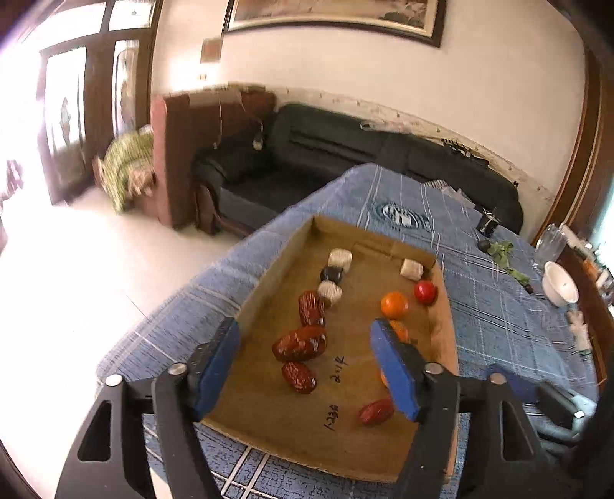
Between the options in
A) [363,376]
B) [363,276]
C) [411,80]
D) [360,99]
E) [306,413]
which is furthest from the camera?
[360,99]

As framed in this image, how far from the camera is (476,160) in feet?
3.74

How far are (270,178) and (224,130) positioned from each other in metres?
0.46

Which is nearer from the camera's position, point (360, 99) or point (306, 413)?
point (306, 413)

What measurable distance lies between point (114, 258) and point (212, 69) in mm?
1983

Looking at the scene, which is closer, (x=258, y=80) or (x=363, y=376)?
(x=363, y=376)

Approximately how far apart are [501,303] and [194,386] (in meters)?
0.48

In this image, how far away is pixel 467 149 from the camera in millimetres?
1183

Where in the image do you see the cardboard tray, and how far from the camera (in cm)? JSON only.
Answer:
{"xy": [264, 284], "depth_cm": 23.4}

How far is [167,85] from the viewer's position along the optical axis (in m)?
1.96

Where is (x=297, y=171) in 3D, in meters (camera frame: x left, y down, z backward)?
(0.056, -0.579, -1.498)

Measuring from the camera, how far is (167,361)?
6.71 inches

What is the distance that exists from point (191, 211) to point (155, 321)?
148.5 cm

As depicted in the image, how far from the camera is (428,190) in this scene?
0.67 m

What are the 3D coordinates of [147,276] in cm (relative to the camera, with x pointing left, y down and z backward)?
(92.9, 10.6, -116.2)

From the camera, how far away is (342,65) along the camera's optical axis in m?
1.28

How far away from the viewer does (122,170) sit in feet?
4.42

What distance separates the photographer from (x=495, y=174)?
106.9cm
